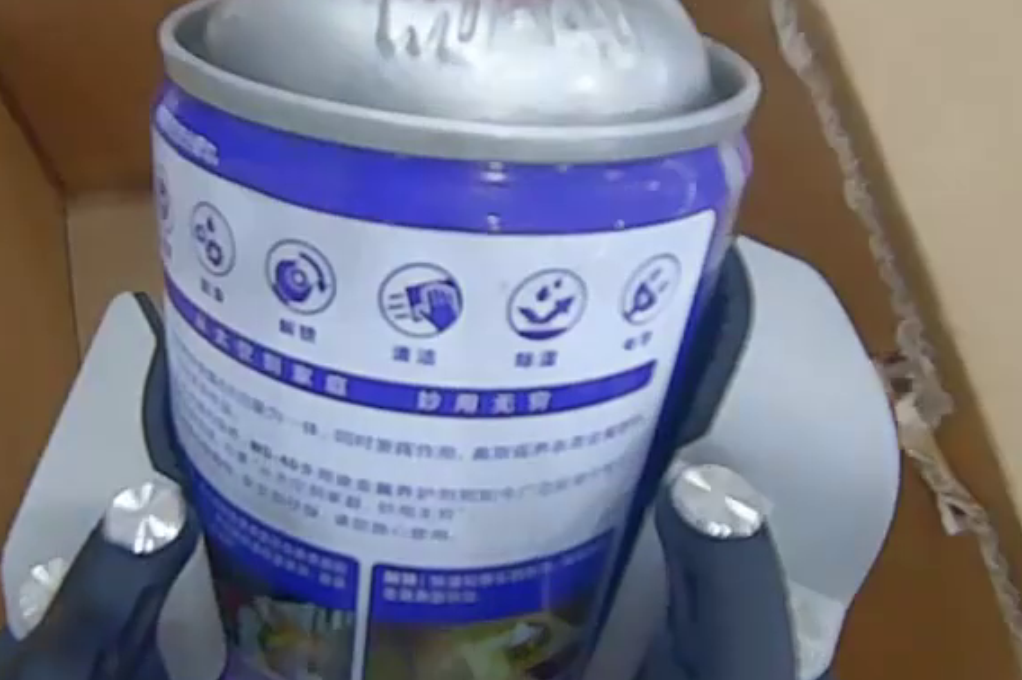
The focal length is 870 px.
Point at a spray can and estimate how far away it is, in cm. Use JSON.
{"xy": [450, 166], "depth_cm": 7.2}
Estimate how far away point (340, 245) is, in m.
0.076
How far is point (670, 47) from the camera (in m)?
0.083
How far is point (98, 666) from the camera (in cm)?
7.5
